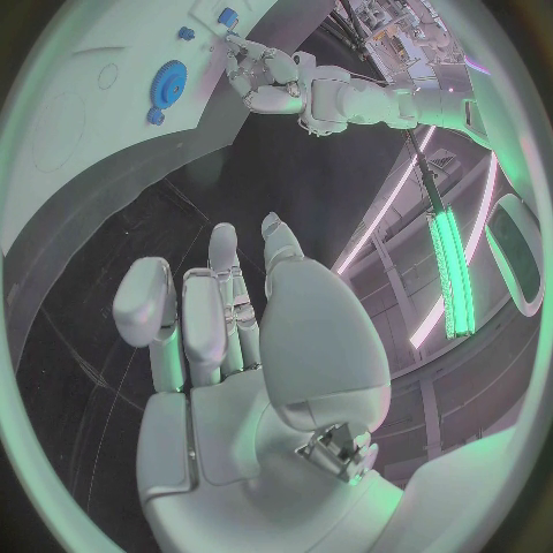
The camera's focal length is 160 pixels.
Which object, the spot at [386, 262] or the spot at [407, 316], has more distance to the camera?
The spot at [386, 262].
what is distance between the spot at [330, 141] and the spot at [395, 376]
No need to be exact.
188 cm.
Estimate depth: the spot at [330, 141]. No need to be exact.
94 cm.
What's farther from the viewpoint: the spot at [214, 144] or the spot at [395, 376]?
The spot at [395, 376].
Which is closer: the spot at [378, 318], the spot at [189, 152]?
The spot at [189, 152].
